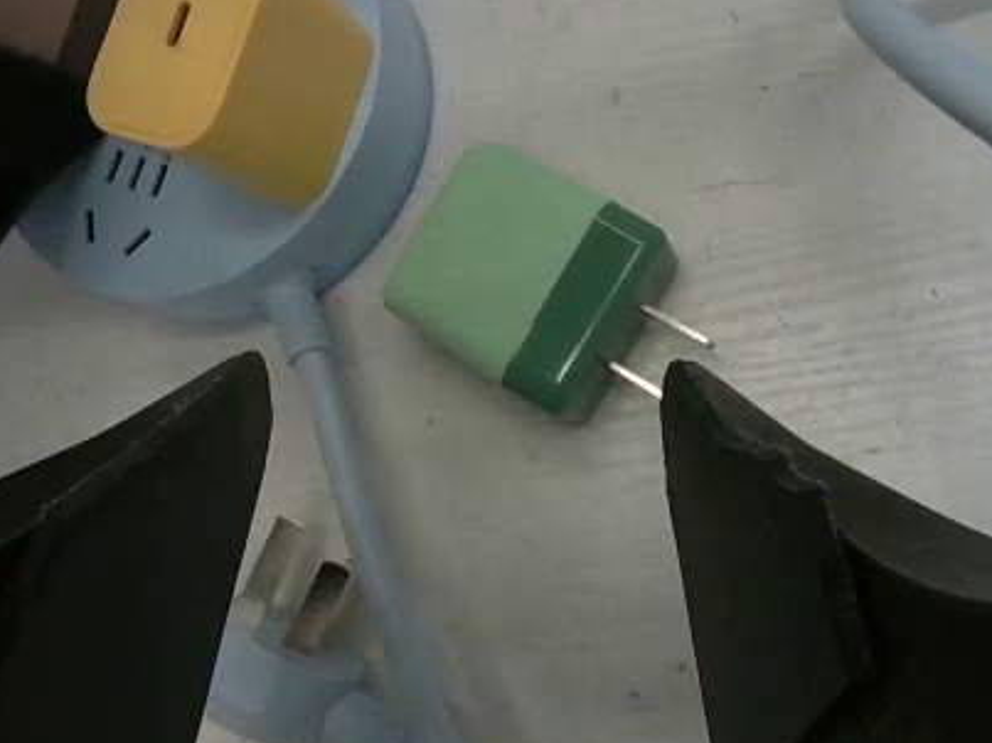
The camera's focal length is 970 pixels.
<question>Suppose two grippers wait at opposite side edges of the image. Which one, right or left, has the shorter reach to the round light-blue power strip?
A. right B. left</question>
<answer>B</answer>
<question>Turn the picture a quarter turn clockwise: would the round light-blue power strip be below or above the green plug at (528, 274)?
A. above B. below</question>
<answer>A</answer>
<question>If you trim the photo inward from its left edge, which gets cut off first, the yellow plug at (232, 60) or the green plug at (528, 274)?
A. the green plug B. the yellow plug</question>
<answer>B</answer>
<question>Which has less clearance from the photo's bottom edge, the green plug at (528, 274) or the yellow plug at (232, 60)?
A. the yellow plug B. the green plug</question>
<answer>B</answer>
